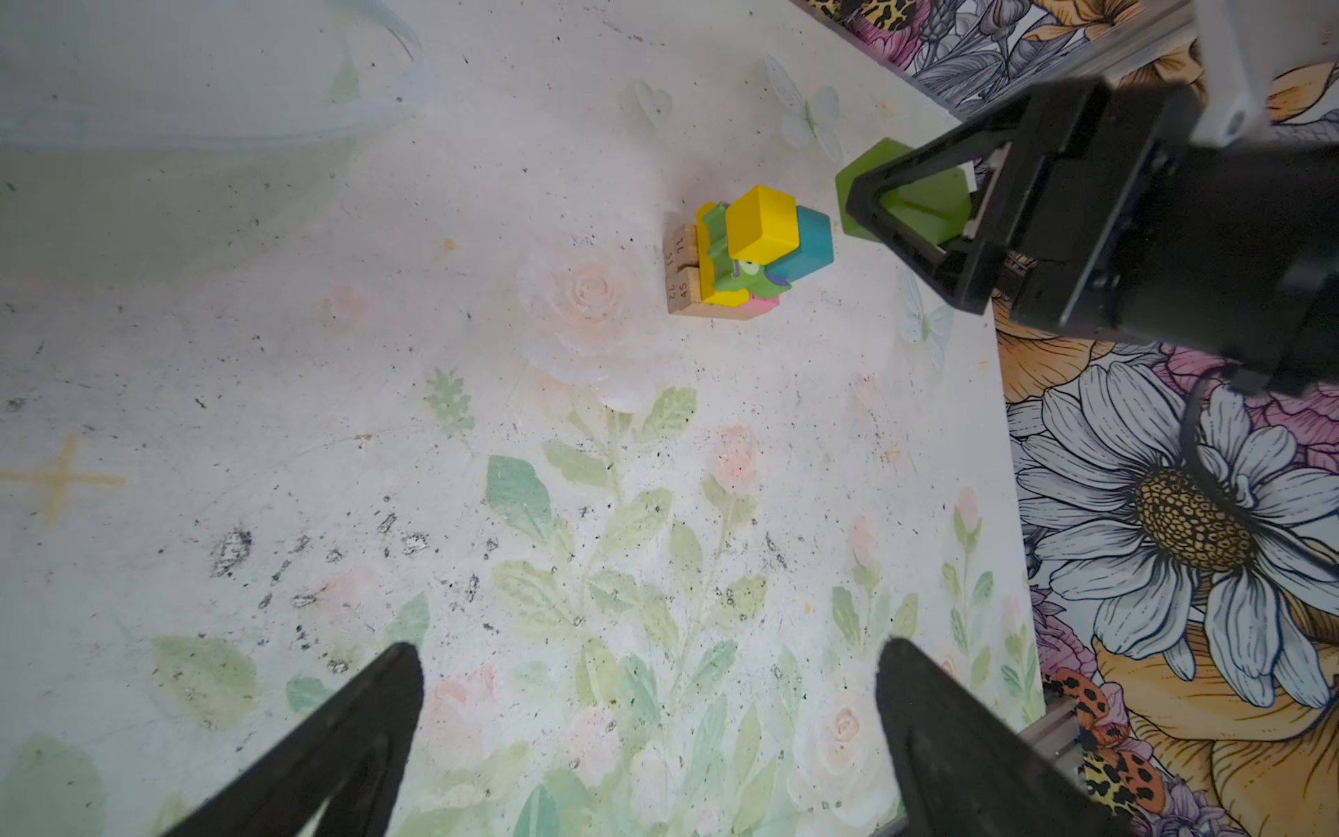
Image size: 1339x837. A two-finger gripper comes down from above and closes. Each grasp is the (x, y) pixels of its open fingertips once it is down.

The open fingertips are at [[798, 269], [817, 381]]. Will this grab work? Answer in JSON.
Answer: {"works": false, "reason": "finger_hits_object"}

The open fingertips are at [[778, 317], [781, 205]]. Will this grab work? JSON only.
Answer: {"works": true}

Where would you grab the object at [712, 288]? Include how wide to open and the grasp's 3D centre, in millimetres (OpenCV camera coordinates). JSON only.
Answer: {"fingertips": [[736, 191], [790, 305]], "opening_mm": 76, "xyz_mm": [72, -93, 305]}

